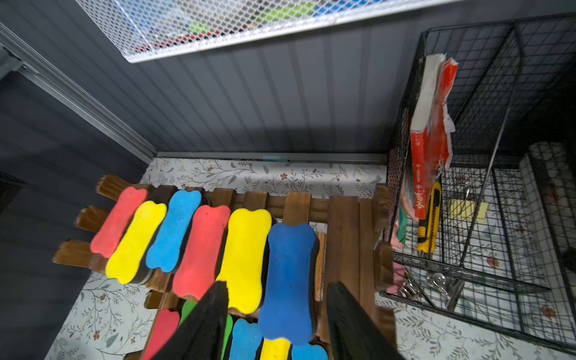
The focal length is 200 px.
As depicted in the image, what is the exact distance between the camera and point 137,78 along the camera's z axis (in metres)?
0.462

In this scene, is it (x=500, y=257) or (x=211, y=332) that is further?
(x=500, y=257)

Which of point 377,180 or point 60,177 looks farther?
point 60,177

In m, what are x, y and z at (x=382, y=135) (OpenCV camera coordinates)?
(0.225, -0.084, 0.439)

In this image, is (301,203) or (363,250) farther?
(301,203)

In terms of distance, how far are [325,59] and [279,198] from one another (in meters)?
0.249

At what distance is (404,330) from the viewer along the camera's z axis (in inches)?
13.01

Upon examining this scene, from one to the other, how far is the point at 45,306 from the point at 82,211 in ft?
1.782

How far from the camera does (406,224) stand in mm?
396

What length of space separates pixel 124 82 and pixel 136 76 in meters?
0.055

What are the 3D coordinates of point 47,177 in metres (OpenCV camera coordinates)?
(-0.580, 0.002, 0.506)

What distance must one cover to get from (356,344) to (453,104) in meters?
0.435

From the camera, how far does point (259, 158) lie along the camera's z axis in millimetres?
586

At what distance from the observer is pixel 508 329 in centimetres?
29.8

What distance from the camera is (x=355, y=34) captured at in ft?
0.954

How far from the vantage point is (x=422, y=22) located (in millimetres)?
263

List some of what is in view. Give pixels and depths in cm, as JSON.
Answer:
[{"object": "shelf", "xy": [344, 237], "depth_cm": 16.4}]

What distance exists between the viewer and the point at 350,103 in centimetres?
38.8
